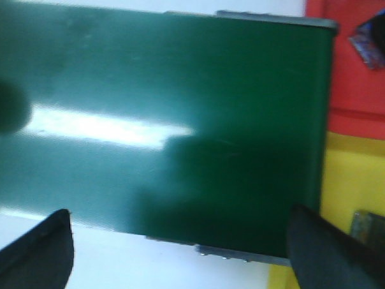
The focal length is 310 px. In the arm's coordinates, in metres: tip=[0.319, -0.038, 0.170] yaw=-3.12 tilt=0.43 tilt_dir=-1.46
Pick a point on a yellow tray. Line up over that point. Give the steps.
Yellow tray: at (353, 178)
Where the gripper would land: (192, 204)
Error right in the picture: about 0.133 m
Error up in the picture: about 0.012 m
Picture right, in the arm's axes = (cos(yaw), sin(yaw)) = (cos(-3.12), sin(-3.12)) = (-1.000, -0.022)
Picture up, in the arm's axes = (-sin(yaw), cos(yaw)) = (0.022, -1.000)
Move = error right * picture right + error up * picture up = 0.133 * (-1.000, -0.022) + 0.012 * (0.022, -1.000) = (-0.133, -0.015) m
Target = tip + move = (0.319, -0.038) + (-0.133, -0.015) = (0.186, -0.053) m
Length of the move = sqrt((-0.133)^2 + (-0.015)^2) = 0.134 m
Lined up already (within 0.02 m)? 0.134 >= 0.02, so no
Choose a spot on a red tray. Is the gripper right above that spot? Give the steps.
Red tray: at (353, 77)
Where the gripper would land: (192, 204)
Error right in the picture: about 0.136 m
Error up in the picture: about 0.096 m
Picture right, in the arm's axes = (cos(yaw), sin(yaw)) = (cos(-3.12), sin(-3.12)) = (-1.000, -0.022)
Picture up, in the arm's axes = (-sin(yaw), cos(yaw)) = (0.022, -1.000)
Move = error right * picture right + error up * picture up = 0.136 * (-1.000, -0.022) + 0.096 * (0.022, -1.000) = (-0.134, -0.099) m
Target = tip + move = (0.319, -0.038) + (-0.134, -0.099) = (0.185, -0.137) m
Length of the move = sqrt((-0.134)^2 + (-0.099)^2) = 0.167 m
Lined up (within 0.02 m)? 0.167 >= 0.02, so no
